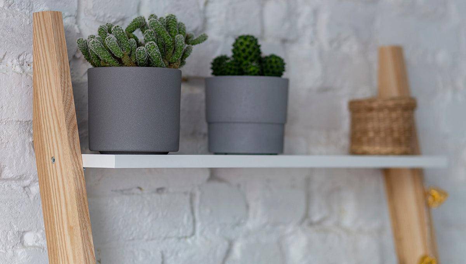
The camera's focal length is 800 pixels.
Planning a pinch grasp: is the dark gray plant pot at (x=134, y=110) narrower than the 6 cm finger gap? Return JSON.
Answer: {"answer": false}
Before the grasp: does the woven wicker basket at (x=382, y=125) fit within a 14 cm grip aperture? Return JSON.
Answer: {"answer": true}
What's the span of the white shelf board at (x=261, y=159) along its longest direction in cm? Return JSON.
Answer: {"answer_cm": 51.1}
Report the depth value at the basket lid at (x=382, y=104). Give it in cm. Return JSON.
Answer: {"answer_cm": 131.1}
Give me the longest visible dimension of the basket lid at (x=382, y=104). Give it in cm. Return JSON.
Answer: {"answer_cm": 11.1}
